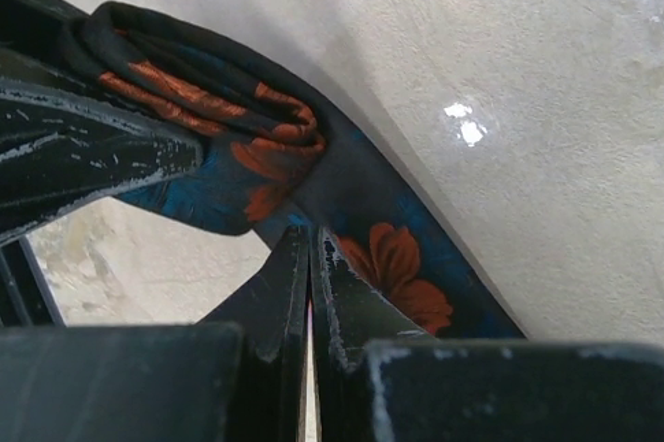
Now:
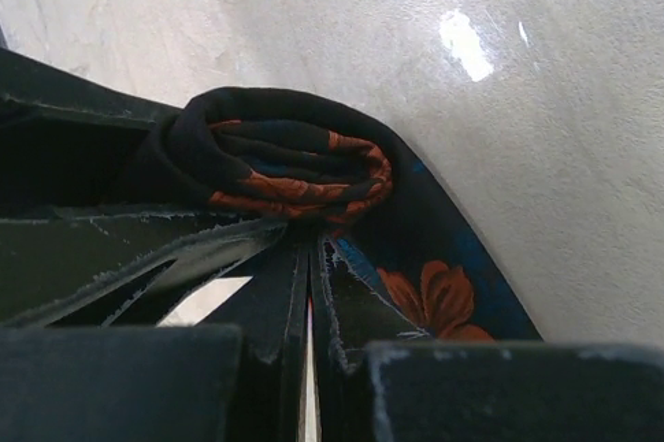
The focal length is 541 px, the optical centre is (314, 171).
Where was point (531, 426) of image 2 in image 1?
on the gripper
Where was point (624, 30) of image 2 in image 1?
out of view
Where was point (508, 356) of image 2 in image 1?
on the gripper
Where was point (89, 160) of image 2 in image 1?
moved
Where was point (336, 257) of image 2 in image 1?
on the gripper
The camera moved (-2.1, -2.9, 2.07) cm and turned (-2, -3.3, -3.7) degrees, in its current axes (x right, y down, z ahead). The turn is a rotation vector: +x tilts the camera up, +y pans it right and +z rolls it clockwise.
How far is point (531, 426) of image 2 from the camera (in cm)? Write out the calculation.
Match in image 1: it moves with the camera, so can't triangulate
Depth ≈ 3.0 cm
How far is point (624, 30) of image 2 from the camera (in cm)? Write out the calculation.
Match in image 1: out of view, so can't triangulate
Depth ≈ 12.1 cm
